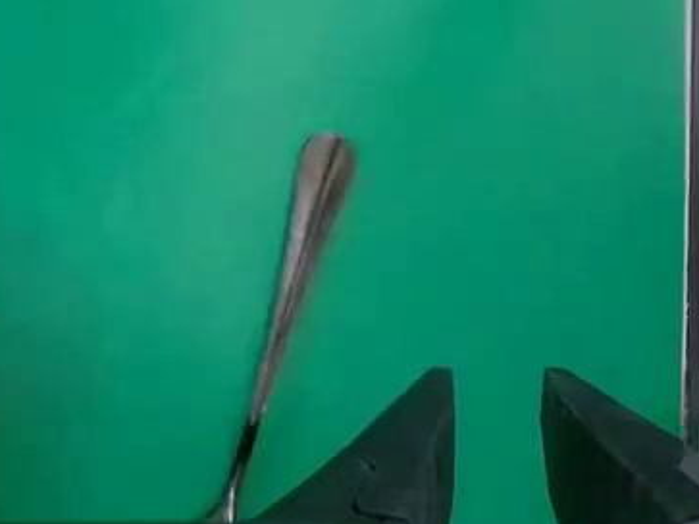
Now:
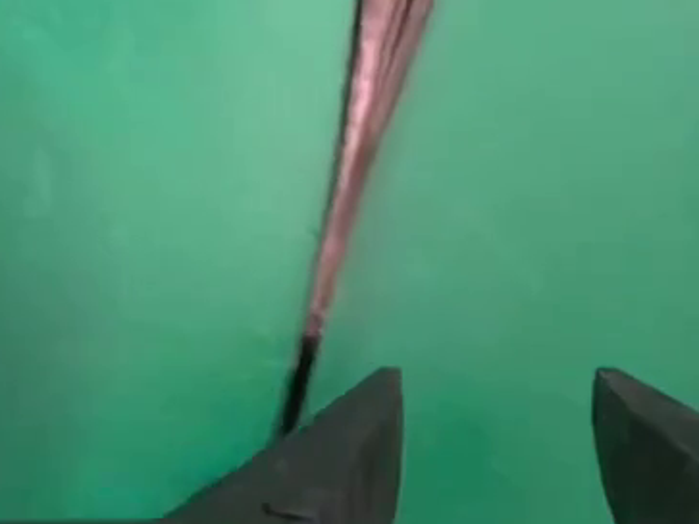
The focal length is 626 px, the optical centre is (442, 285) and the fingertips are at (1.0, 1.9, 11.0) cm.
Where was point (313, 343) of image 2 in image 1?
[254, 429]
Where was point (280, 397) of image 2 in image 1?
[226, 470]
